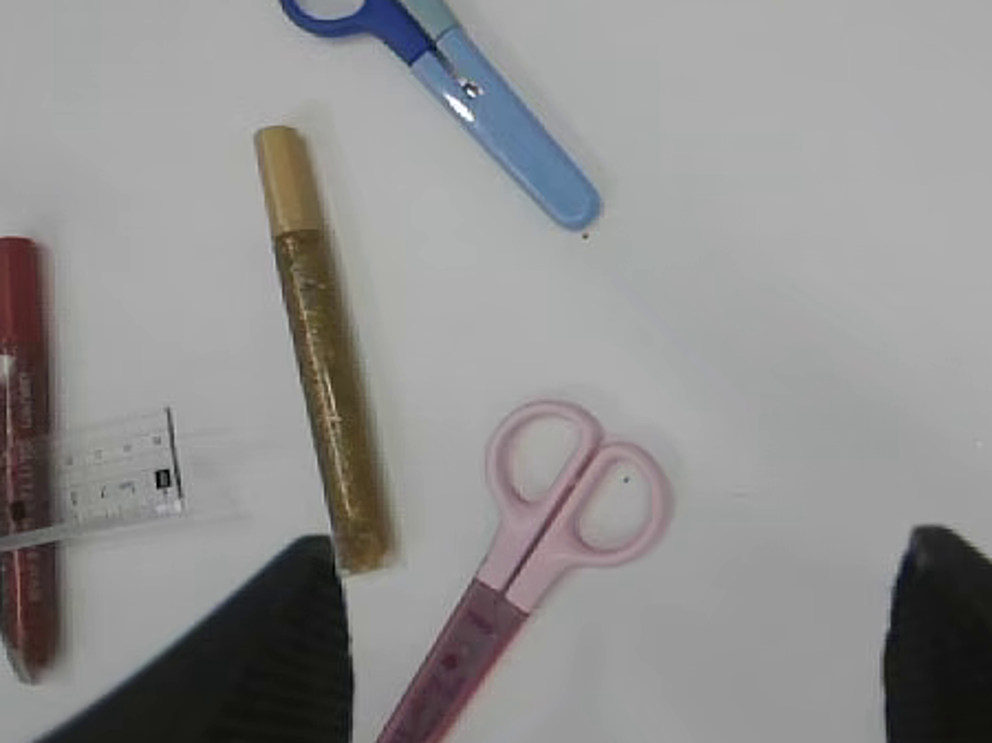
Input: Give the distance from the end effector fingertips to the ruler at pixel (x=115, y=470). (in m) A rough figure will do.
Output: It measures 0.23 m.
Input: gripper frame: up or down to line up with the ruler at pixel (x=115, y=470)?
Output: It's down.
